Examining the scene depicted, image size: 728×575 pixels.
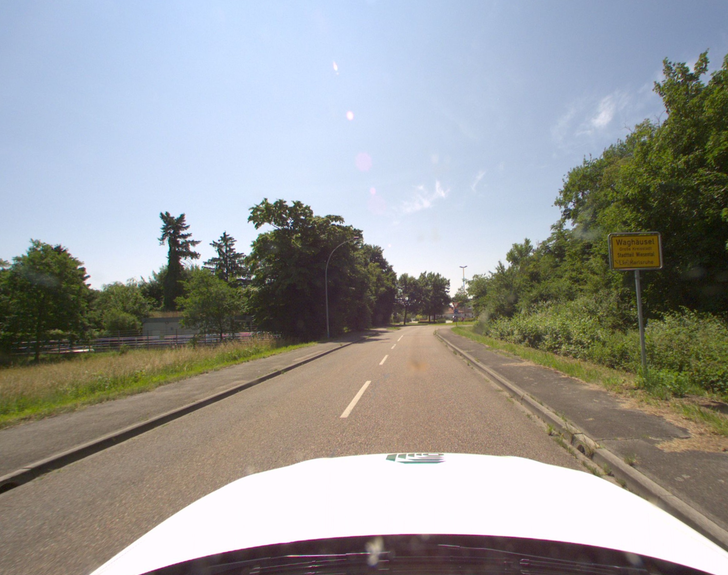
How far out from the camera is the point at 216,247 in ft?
204

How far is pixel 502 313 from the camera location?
31.5 meters

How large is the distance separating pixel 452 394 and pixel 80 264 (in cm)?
3901

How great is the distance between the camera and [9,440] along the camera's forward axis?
5.23 m

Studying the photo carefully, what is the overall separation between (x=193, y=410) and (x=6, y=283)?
4194cm

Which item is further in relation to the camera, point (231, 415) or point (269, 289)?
point (269, 289)

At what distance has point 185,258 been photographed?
66.7 meters

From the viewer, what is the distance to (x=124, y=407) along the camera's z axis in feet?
22.8

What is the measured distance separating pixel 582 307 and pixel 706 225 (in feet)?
23.5

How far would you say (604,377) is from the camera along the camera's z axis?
6.46m

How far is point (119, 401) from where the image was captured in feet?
24.8

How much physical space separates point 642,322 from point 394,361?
16.4 metres

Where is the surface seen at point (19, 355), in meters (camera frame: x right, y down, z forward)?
(-31.02, 6.33, 36.56)

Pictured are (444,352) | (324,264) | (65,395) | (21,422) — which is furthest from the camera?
(324,264)

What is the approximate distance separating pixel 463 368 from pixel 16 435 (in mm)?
8908

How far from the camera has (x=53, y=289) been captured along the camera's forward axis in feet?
108

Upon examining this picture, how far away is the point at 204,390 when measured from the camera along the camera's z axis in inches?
327

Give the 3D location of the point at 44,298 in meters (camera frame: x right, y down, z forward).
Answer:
(-26.15, 1.15, 33.38)

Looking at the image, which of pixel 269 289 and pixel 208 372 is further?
pixel 269 289

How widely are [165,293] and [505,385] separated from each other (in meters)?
66.3

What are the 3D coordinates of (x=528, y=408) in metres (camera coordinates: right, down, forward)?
(2.71, 1.96, 5.39)

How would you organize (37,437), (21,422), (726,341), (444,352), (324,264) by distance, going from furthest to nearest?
(324,264) > (444,352) > (726,341) > (21,422) > (37,437)
